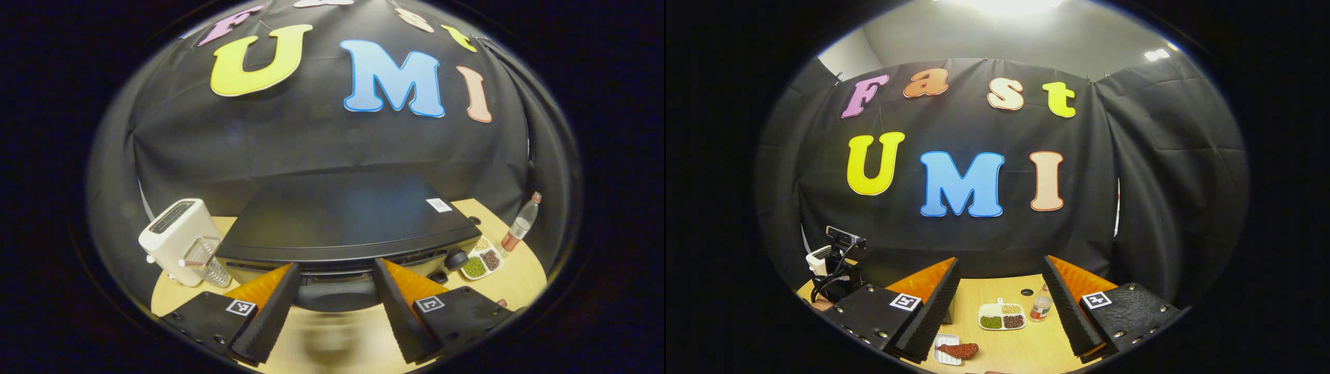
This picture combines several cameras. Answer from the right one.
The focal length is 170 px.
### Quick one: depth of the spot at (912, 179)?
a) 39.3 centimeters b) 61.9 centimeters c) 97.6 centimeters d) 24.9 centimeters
b

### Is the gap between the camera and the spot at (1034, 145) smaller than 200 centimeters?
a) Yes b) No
a

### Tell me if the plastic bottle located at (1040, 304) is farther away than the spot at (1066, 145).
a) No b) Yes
a

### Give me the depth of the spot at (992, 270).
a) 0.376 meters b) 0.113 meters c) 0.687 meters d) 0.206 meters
c

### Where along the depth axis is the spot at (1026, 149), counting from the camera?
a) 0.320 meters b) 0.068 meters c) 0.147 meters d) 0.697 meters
d

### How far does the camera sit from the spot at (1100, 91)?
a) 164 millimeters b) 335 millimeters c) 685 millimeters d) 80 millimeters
c

